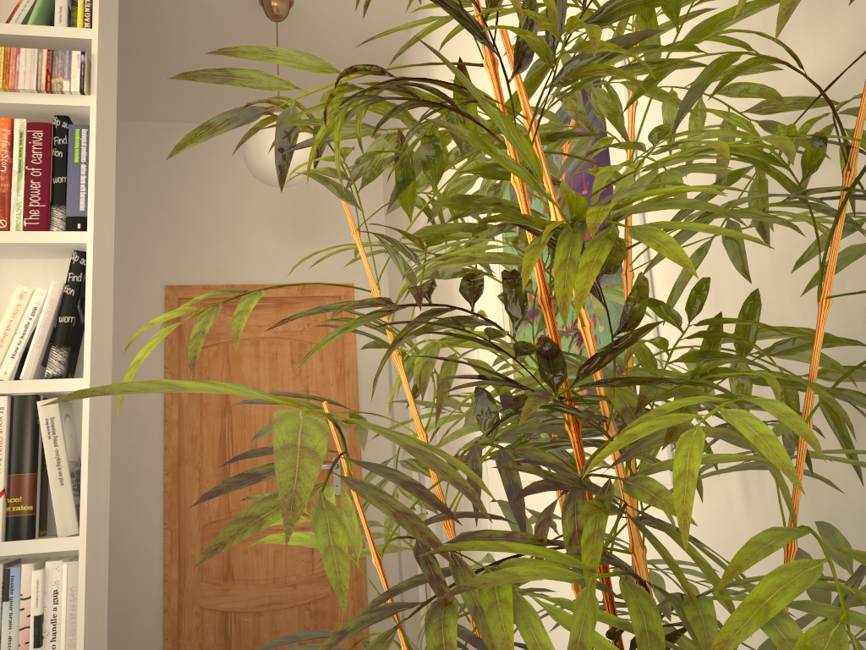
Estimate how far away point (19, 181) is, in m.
1.907
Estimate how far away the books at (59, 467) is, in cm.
181.6
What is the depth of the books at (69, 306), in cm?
187.5
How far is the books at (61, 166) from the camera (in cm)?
193.7
